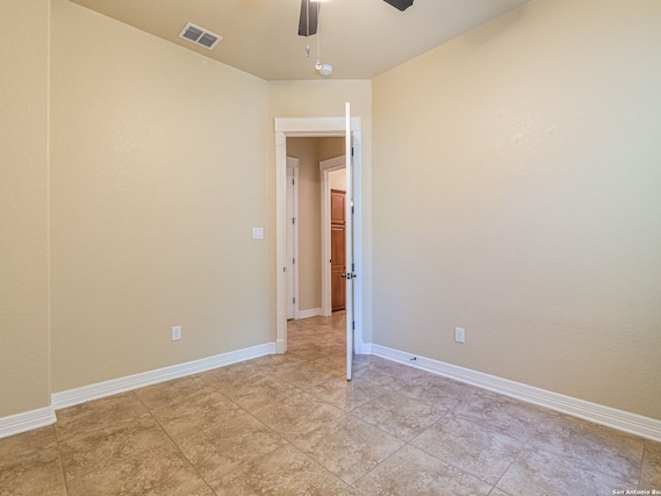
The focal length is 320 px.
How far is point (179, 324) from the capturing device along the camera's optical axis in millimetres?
2985

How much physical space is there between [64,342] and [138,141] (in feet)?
5.47

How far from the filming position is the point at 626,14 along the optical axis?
1.96 metres

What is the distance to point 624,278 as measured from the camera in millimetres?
2000

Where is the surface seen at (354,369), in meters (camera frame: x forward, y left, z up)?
(3.08, -0.24, -1.18)

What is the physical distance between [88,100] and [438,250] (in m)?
3.13

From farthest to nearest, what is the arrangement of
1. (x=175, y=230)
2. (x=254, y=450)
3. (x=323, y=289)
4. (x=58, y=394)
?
1. (x=323, y=289)
2. (x=175, y=230)
3. (x=58, y=394)
4. (x=254, y=450)

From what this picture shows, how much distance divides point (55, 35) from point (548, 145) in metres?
3.68

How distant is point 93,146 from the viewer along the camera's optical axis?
8.33ft

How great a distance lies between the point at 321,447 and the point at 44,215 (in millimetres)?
2350

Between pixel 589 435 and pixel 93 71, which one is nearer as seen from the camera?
pixel 589 435

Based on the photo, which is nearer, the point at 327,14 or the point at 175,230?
the point at 327,14

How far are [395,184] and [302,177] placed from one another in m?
2.31

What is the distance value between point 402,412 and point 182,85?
334 cm

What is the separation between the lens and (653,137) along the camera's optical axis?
74.3 inches

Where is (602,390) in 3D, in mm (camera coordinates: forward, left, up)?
(2081, -1824, -959)

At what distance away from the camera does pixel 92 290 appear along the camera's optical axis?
255cm

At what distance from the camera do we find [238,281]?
3.36m

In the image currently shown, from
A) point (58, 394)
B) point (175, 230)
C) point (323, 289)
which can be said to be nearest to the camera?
point (58, 394)

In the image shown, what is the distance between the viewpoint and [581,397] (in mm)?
2161

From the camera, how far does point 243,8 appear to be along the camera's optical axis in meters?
2.43

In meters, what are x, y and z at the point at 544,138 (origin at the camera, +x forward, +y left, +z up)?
(2.31, -1.59, 0.81)

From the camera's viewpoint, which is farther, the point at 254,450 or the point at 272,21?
the point at 272,21
